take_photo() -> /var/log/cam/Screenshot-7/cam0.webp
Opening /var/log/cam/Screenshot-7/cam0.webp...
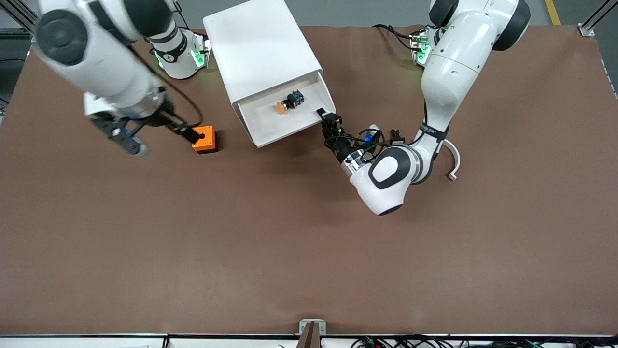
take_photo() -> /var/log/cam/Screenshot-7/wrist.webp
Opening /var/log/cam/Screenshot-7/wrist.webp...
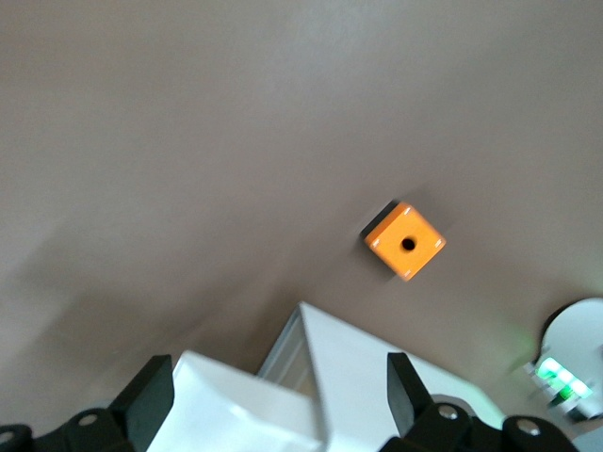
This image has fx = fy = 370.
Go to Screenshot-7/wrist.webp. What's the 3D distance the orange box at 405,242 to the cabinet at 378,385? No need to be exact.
Roughly 19 cm
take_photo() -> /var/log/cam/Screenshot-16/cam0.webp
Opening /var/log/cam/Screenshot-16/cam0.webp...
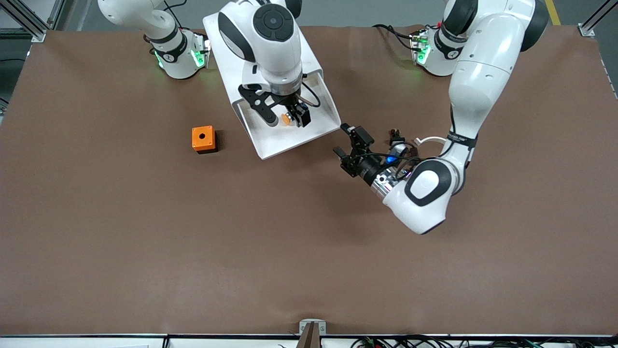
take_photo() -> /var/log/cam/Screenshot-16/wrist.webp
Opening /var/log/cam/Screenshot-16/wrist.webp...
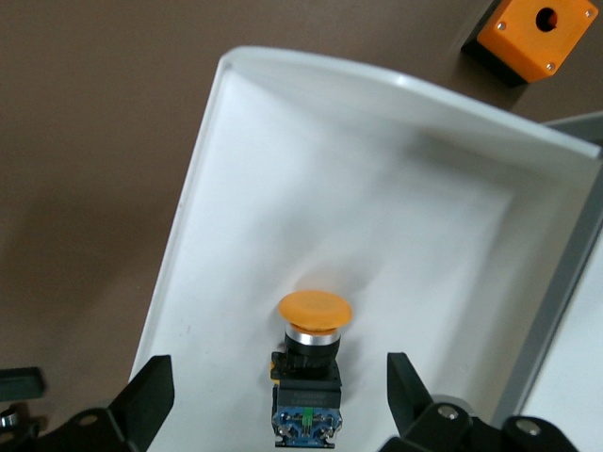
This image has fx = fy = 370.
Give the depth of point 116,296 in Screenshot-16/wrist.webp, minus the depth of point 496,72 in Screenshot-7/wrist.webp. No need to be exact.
-8 cm
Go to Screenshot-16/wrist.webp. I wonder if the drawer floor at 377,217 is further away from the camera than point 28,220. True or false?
False
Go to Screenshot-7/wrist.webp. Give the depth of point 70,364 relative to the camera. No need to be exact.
Roughly 56 cm
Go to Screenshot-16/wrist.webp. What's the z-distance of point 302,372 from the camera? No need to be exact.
Roughly 18 cm
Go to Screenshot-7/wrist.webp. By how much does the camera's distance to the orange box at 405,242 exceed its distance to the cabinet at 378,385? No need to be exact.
Roughly 8 cm
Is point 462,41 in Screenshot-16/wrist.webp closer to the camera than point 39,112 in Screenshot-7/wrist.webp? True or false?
True
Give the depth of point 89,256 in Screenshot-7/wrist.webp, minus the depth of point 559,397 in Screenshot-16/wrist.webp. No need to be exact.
37 cm
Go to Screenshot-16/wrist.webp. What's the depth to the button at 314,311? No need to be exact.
Roughly 18 cm
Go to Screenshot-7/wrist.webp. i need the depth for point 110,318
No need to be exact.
Roughly 55 cm
